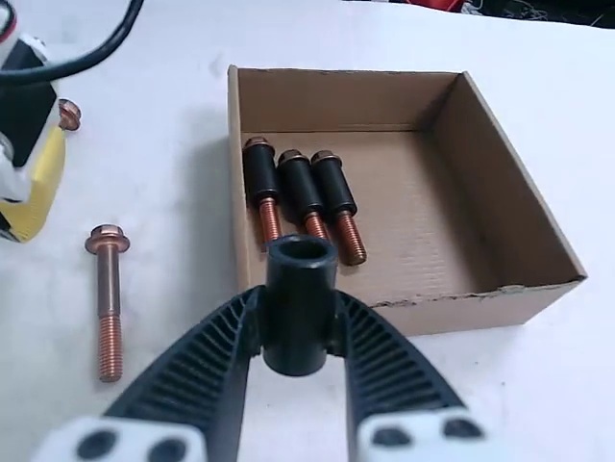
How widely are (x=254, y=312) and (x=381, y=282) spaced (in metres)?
0.127

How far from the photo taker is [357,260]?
23.4 cm

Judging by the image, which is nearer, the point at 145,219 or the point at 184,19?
the point at 145,219

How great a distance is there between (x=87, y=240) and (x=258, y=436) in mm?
128

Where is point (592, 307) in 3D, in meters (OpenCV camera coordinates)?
(0.157, 0.043, 0.247)

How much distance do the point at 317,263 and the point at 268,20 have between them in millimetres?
321

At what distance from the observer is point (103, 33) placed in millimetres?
338

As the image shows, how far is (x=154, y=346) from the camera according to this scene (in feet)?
0.661

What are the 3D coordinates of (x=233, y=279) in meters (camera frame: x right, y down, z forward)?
(-0.043, 0.025, 0.227)

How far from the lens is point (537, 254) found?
0.223 metres

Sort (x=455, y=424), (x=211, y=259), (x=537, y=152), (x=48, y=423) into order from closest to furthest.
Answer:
(x=455, y=424) < (x=48, y=423) < (x=211, y=259) < (x=537, y=152)

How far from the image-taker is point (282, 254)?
0.119m

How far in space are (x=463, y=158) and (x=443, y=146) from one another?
0.076 ft

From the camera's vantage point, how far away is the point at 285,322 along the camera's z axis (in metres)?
0.122

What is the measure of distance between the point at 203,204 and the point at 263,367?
10.1cm

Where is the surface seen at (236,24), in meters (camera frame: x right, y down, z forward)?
(-0.066, -0.172, 0.363)

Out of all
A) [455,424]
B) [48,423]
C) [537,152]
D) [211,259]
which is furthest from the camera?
[537,152]

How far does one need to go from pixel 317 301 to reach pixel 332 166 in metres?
0.155

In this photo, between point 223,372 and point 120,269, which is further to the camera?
point 120,269

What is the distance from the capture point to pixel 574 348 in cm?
23.0

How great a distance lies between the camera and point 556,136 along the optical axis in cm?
33.6

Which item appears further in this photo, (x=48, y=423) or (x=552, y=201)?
(x=552, y=201)

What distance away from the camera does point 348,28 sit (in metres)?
0.383
